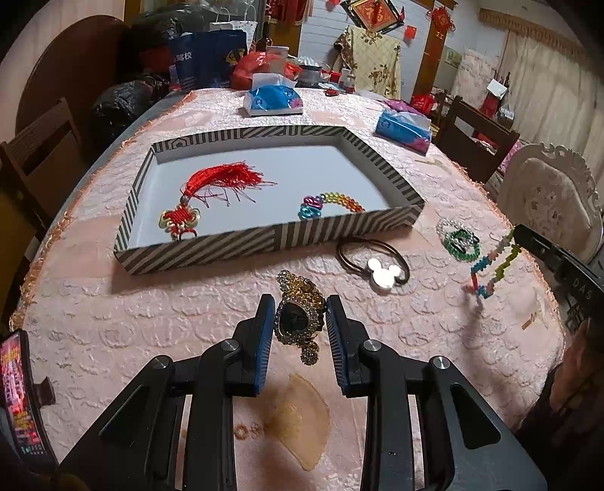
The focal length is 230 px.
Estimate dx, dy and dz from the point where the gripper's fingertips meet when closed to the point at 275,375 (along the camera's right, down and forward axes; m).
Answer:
(-0.016, 0.056, 0.017)

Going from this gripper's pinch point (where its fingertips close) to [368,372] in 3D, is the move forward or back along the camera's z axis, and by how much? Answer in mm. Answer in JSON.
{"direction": "back", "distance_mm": 61}

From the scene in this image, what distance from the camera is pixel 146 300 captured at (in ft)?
0.550

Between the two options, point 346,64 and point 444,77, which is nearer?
point 346,64

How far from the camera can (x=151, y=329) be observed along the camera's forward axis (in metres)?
0.153

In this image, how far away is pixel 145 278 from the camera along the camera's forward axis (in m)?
0.181

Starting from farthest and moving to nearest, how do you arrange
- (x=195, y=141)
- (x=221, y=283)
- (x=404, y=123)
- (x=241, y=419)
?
(x=404, y=123) > (x=195, y=141) > (x=221, y=283) > (x=241, y=419)

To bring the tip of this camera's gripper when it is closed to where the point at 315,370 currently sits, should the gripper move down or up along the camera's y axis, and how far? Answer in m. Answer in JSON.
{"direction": "down", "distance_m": 0.055}

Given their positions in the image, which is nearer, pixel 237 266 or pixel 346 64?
pixel 237 266

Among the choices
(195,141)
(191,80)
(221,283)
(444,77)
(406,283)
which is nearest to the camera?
(221,283)

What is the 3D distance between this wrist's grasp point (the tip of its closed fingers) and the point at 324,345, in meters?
0.057

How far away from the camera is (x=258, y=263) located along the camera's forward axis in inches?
8.24

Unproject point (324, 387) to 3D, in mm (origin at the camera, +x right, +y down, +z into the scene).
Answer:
(18, 100, 144)

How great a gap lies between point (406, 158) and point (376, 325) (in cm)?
37.3

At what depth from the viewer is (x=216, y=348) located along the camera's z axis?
7.5 centimetres

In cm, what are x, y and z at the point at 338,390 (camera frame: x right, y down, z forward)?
(2.8, 10.3, 14.3)

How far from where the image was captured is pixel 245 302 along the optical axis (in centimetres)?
18.2

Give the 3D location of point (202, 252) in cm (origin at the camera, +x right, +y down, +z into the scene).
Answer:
(-8.2, 0.4, 18.7)

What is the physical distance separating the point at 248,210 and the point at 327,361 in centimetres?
17.5

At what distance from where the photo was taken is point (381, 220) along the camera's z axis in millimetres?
234

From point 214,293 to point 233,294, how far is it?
0.052 ft

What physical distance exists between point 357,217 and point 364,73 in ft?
9.927

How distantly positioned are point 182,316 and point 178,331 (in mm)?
14

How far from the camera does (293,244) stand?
22.0 cm

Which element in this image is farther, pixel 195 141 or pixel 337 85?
pixel 337 85

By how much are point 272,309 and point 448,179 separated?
44.0cm

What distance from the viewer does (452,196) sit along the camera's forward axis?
34.4 centimetres
